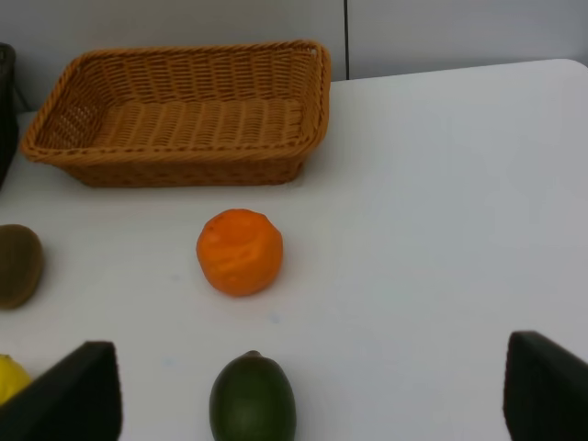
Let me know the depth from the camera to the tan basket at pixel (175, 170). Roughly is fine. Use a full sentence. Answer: The tan basket at pixel (175, 170) lies at roughly 53 centimetres from the camera.
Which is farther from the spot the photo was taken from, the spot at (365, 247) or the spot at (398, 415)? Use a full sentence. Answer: Of the two, the spot at (365, 247) and the spot at (398, 415), the farther is the spot at (365, 247).
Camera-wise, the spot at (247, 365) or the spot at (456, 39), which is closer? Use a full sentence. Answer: Comparing the spot at (247, 365) and the spot at (456, 39), the smaller distance from the camera belongs to the spot at (247, 365).
